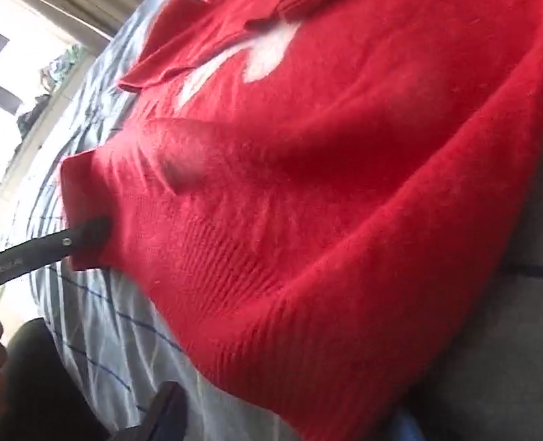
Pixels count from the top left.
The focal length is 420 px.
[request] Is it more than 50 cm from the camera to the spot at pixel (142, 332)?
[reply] no
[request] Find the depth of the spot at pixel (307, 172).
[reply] It's 13.1 cm away.
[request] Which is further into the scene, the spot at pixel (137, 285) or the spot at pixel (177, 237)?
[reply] I think the spot at pixel (137, 285).
